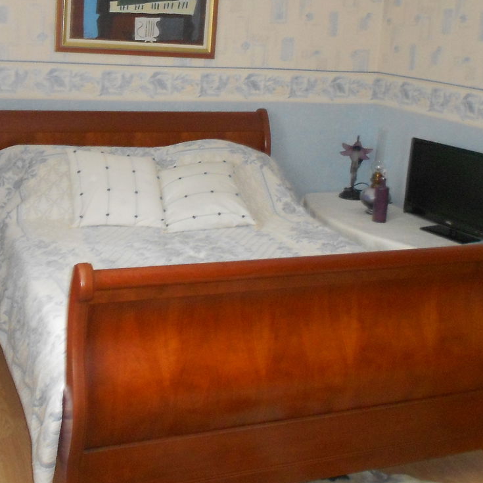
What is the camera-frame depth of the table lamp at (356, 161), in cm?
442.7
